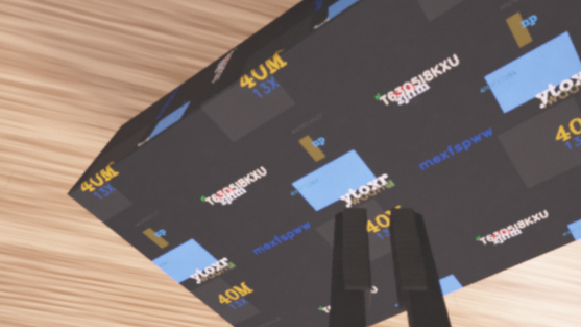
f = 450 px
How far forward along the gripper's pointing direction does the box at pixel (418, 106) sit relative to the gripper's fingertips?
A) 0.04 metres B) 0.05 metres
B
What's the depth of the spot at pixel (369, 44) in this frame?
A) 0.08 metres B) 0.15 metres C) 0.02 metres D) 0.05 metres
B
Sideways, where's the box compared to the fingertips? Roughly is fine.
0.02 metres to the right
